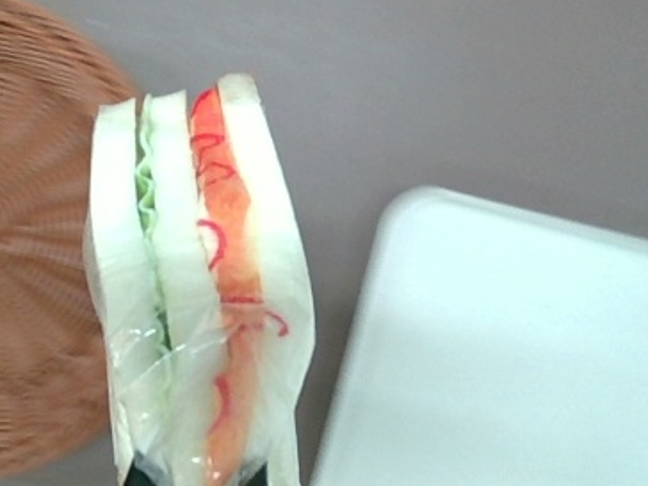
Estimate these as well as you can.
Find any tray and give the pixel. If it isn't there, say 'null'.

(575,426)

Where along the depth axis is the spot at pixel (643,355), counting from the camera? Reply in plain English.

The camera's distance to the spot at pixel (643,355) comes out to 481 millimetres.

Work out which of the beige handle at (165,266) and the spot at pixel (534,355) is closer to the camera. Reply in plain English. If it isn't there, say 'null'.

null

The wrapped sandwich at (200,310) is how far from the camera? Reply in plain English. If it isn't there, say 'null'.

The wrapped sandwich at (200,310) lies at roughly 147 millimetres from the camera.

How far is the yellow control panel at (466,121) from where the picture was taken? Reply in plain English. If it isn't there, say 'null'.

null

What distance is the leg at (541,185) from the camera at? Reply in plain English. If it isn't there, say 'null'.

null

